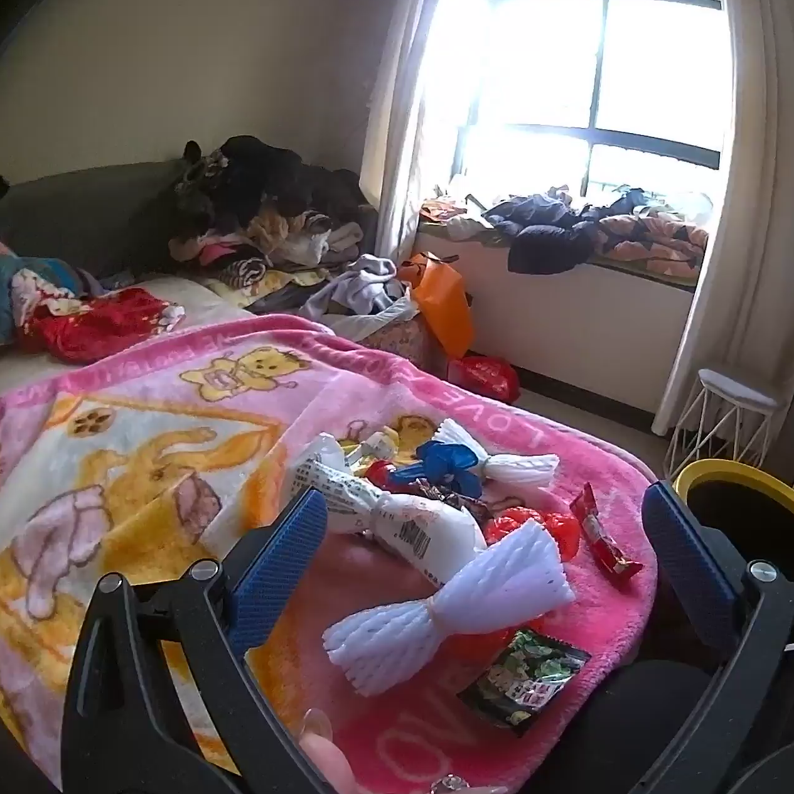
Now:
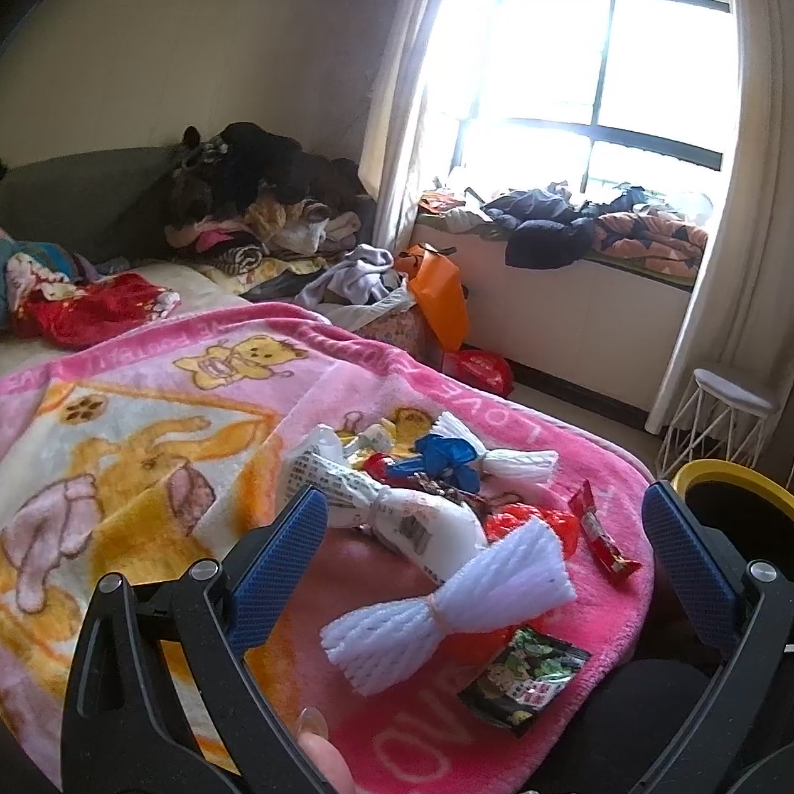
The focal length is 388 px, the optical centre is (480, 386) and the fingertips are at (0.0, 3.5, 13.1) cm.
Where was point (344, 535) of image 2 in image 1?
[346, 540]
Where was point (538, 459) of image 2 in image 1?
[539, 463]
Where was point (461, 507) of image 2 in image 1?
[460, 511]
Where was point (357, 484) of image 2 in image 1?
[358, 491]
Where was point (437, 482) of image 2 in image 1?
[438, 487]
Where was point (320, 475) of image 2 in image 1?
[322, 482]
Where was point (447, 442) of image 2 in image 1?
[448, 448]
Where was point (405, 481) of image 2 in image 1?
[406, 487]
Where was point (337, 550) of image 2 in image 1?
[341, 555]
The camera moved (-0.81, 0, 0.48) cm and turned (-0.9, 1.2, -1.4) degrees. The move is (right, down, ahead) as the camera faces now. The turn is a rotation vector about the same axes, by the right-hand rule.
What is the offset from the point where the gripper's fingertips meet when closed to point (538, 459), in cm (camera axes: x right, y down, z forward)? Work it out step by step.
Match in image 1: (539, 463)
Lens distortion: small
With the camera's turn undone = (539, 463) rotated by (0.9, -1.2, 1.4) degrees = (529, 458)
Parallax in x = 529 - 538 = -9 px, too small to triangulate
Depth ≈ 36.9 cm
Right of the camera ≈ 5.6 cm
Down from the camera ≈ 7.1 cm
From the fingertips = (right, down, depth) - fingertips = (5.6, 7.1, 36.9) - (0.0, 3.5, 13.1) = (5.6, 3.6, 23.8) cm
Is that point where the fingertips would close? no
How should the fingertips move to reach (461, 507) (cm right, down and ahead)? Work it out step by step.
Match in image 1: (460, 511)
Lens distortion: small
With the camera's turn undone = (460, 511) rotated by (0.9, -1.2, 1.4) degrees = (449, 504)
Parallax in x = 449 - 461 = -12 px
Pixels from centre = 449 - 480 = -31 px
Depth = (focal length × move right - pixels from centre × move ahead) / parallax = (388 × (-0.81) - (-31) × 0.48) / (-12) = (-314.28 - (-14.88)) / (-12) = -299.4 / (-12) = 24.9 cm
Right of the camera ≈ -1.3 cm
Down from the camera ≈ 8.1 cm
From the fingertips = (right, down, depth) - fingertips = (-1.3, 8.1, 24.9) - (0.0, 3.5, 13.1) = (-1.3, 4.6, 11.8) cm
Is that point where the fingertips would close? no
